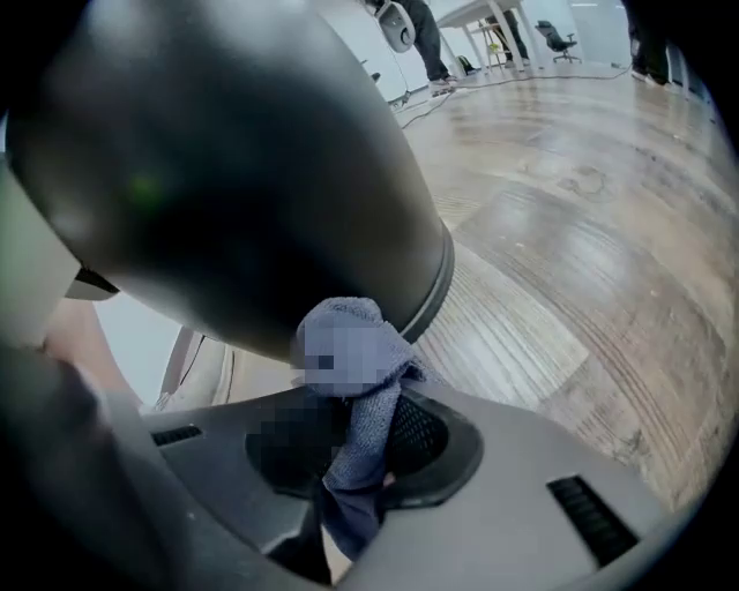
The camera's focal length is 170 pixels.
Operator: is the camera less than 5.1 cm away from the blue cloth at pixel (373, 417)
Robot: no
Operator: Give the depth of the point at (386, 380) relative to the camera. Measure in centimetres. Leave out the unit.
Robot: 7.8
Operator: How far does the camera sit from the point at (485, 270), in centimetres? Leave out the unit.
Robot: 11.1
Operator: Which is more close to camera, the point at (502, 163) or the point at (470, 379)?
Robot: point at (470, 379)
